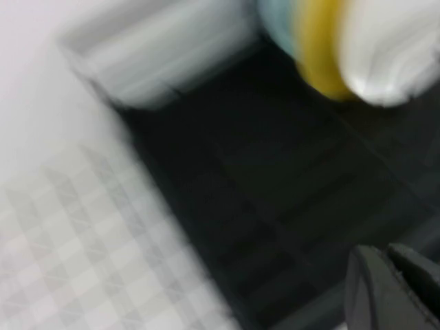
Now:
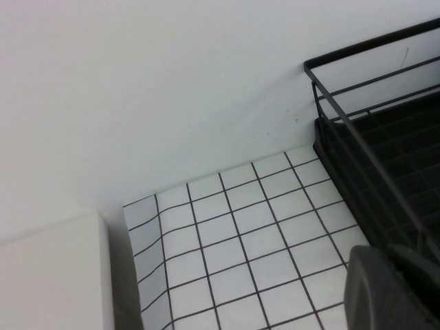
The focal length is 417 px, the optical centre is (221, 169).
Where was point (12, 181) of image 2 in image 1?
out of view
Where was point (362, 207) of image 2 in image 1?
[188, 217]
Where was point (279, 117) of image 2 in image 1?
[82, 117]
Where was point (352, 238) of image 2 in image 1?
[182, 251]
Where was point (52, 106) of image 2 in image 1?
out of view
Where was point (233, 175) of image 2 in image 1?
[43, 189]
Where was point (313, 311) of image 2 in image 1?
out of view
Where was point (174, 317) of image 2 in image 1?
out of view
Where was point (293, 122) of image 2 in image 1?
[102, 119]
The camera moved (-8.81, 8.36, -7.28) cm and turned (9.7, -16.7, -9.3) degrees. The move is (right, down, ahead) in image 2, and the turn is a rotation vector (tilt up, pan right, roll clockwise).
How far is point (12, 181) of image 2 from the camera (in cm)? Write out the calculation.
Same point in image 1: out of view, so can't triangulate
Estimated depth ≈ 55.3 cm
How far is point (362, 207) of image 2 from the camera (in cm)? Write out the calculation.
Same point in image 1: (188, 217)
Lens distortion: small
Corrected for the turn = (188, 217) rotated by (-9.7, 16.7, 9.3) degrees = (298, 296)
Parallax in y = 296 - 207 = 89 px
Pixels from centre = 296 - 169 = 127 px
Depth = (focal length · move down - pixels from centre · move ahead) / parallax = (417 · 8.36 - 127 · (-7.28)) / 89 = (3486.12 - (-924.56)) / 89 = 4410.68 / 89 = 49.6 cm
